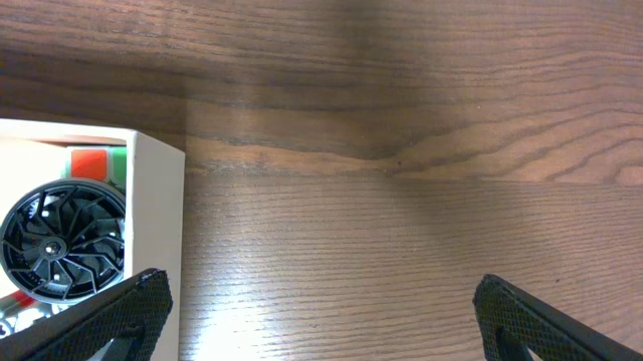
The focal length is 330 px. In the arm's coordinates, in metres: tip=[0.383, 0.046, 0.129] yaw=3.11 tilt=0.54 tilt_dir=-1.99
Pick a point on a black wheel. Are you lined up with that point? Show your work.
Black wheel: at (63, 225)
Going straight down, the gripper lands at: (274, 241)
Gap right in the picture ≈ -0.093 m
Gap up in the picture ≈ 0.017 m
Picture right, in the arm's axes = (cos(yaw), sin(yaw)) = (cos(3.11), sin(3.11)) = (-1.000, 0.032)
Picture up, in the arm's axes = (-sin(yaw), cos(yaw)) = (-0.032, -1.000)
Move = gap right × picture right + gap up × picture up = -0.093 × (-1.000, 0.032) + 0.017 × (-0.032, -1.000) = (0.092, -0.020) m
Goal = tip + move = (0.383, 0.046) + (0.092, -0.020) = (0.475, 0.026) m
Length of the move = √(0.092² + (-0.020)²) = 0.094 m
Lined up (within 0.02 m)? 0.094 ≥ 0.02, so no
